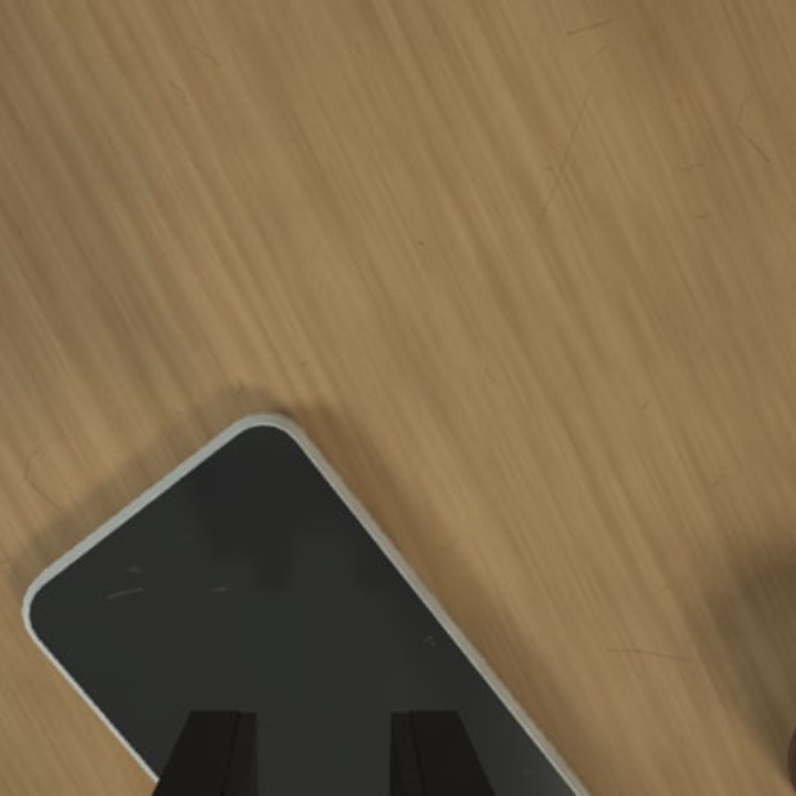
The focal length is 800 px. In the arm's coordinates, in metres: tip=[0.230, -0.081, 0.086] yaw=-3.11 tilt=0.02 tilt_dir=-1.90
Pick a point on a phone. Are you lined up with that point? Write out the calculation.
Phone: pixel (274, 626)
Going straight down, the gripper lands at: (323, 629)
Error right in the picture ~ -0.011 m
Error up in the picture ~ 0.000 m
Picture right, in the arm's axes = (cos(yaw), sin(yaw)) = (cos(-3.11), sin(-3.11)) = (-1.000, -0.032)
Picture up, in the arm's axes = (-sin(yaw), cos(yaw)) = (0.032, -1.000)
Move = error right * picture right + error up * picture up = -0.011 * (-1.000, -0.032) + 0.000 * (0.032, -1.000) = (0.011, 0.000) m
Goal = tip + move = (0.230, -0.081) + (0.011, 0.000) = (0.241, -0.081) m
Length of the move = sqrt(0.011**2 + 0.000**2) = 0.011 m
Lined up (within 0.02 m)? 0.011 < 0.02, so yes
